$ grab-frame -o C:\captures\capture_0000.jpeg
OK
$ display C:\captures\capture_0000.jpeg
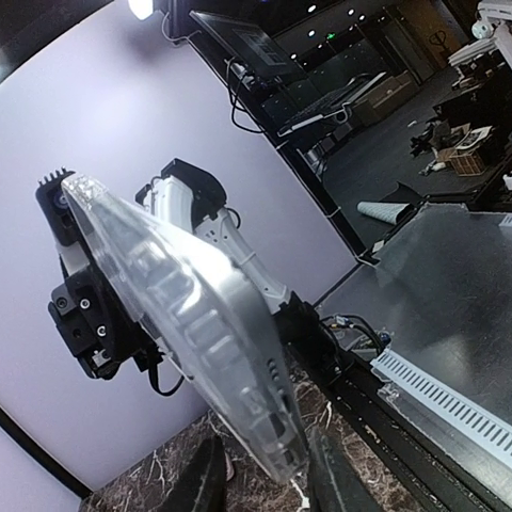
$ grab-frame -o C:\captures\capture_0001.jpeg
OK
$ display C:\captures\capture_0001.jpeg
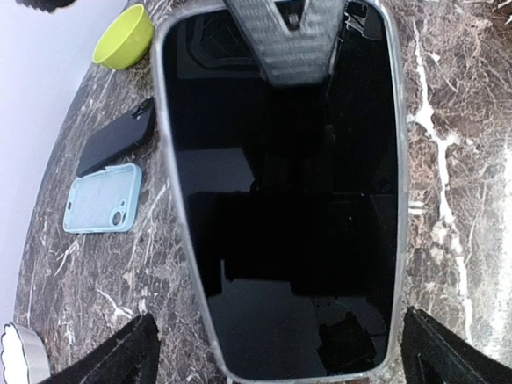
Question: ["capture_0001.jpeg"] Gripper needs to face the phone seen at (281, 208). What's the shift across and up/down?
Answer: left by 0.0 cm and up by 4.0 cm

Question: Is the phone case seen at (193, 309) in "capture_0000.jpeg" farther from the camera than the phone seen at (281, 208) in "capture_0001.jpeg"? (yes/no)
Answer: no

